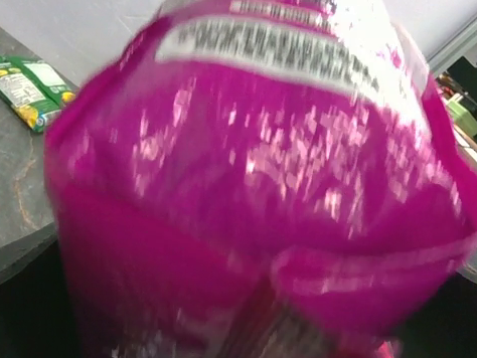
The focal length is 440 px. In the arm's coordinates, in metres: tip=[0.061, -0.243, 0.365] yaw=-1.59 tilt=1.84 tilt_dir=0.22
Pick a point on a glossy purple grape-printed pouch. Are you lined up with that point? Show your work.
Glossy purple grape-printed pouch: at (359, 205)
Going straight down, the gripper lands: below the picture
Error right in the picture ≈ -0.019 m
Error up in the picture ≈ -0.068 m, ignoring height (the point only appears above the landing spot because of the viewpoint)
Picture right, in the arm's axes = (cos(yaw), sin(yaw)) = (cos(-1.59), sin(-1.59)) = (-0.019, -1.000)
Picture up, in the arm's axes = (-sin(yaw), cos(yaw)) = (1.000, -0.019)
Move = error right · picture right + error up · picture up = -0.019 · (-0.019, -1.000) + (-0.068) · (1.000, -0.019) = (-0.068, 0.020) m
Goal = tip + move = (0.061, -0.243) + (-0.068, 0.020) = (-0.007, -0.223) m
Length of the move = √((-0.068)² + 0.020²) = 0.071 m
Lined up (within 0.02 m)? 0.071 ≥ 0.02, so no
